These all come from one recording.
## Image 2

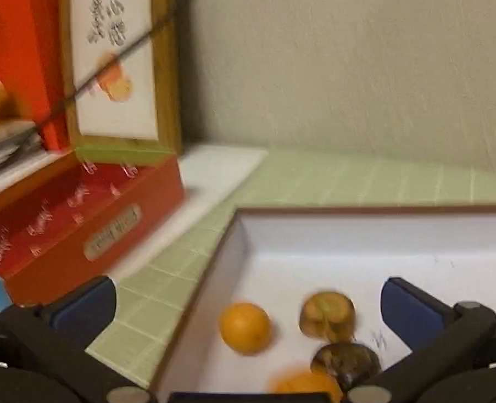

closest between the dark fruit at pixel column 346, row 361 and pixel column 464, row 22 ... The dark fruit at pixel column 346, row 361.
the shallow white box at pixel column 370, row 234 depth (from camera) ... 321mm.
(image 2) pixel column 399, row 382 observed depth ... 65mm.
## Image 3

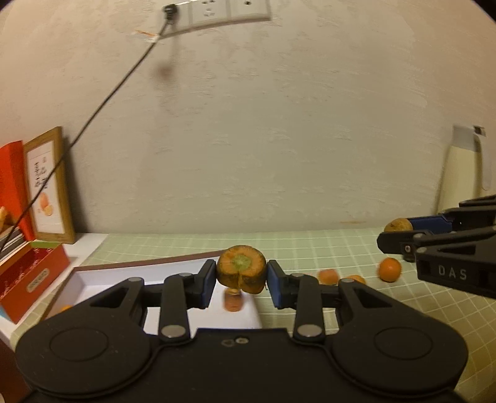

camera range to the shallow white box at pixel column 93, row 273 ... 359mm.
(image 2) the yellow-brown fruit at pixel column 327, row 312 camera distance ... 246mm.
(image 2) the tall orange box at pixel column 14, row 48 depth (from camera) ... 625mm.
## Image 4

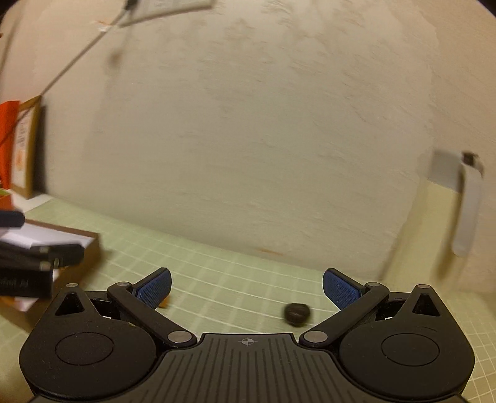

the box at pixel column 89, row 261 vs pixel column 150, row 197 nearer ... The box at pixel column 89, row 261.
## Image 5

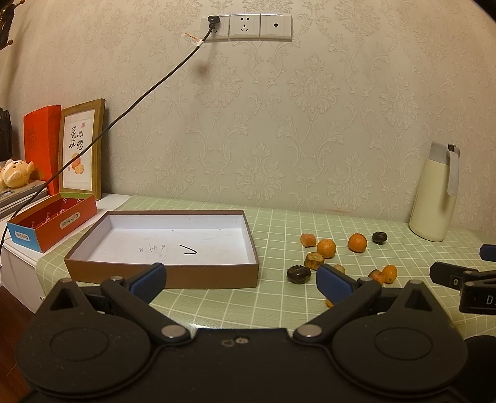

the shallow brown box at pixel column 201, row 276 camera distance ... 329mm.
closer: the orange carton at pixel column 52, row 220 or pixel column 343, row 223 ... The orange carton at pixel column 52, row 220.
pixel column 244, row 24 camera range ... 491mm.
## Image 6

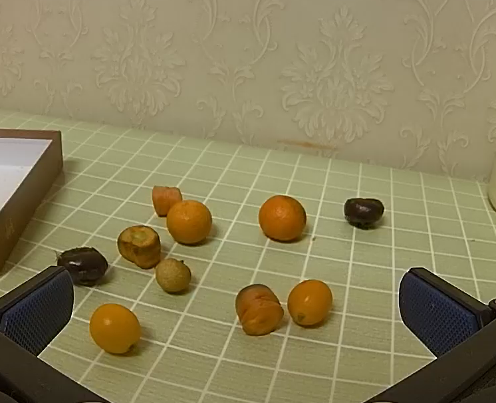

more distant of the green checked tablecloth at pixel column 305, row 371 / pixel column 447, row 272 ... Pixel column 447, row 272.
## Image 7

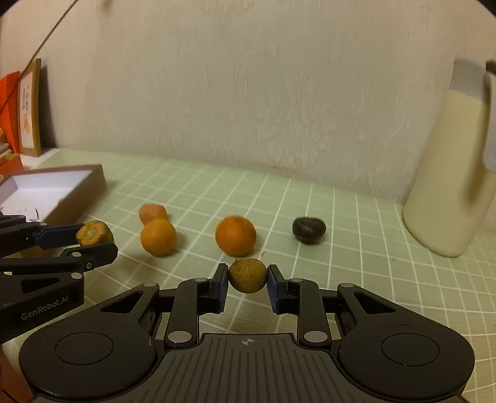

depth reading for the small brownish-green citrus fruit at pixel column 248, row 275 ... 131mm.
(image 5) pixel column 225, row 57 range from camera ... 544mm.
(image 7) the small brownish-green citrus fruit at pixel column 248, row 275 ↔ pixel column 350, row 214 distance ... 239mm.
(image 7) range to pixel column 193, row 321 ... 66mm.
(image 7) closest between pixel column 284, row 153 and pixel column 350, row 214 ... Pixel column 350, row 214.
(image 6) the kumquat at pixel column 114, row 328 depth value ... 306mm.
